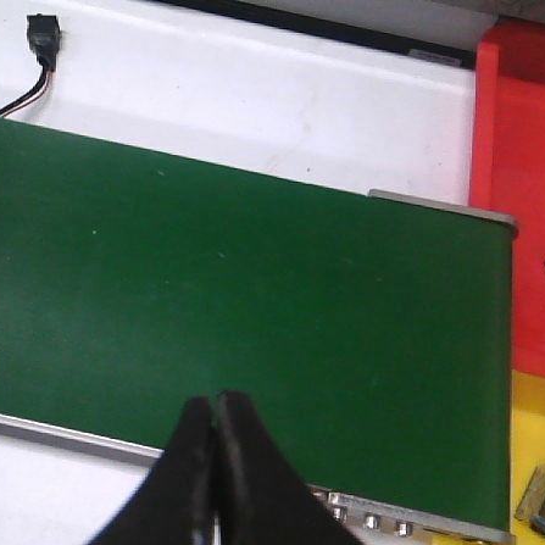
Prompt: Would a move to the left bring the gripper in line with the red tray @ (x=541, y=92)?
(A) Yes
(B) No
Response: (B)

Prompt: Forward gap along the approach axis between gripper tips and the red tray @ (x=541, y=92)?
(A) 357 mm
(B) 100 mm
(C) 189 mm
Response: (A)

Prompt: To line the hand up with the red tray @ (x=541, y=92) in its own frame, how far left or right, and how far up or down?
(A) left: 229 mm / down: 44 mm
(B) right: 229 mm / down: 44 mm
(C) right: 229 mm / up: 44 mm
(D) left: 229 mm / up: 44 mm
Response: (C)

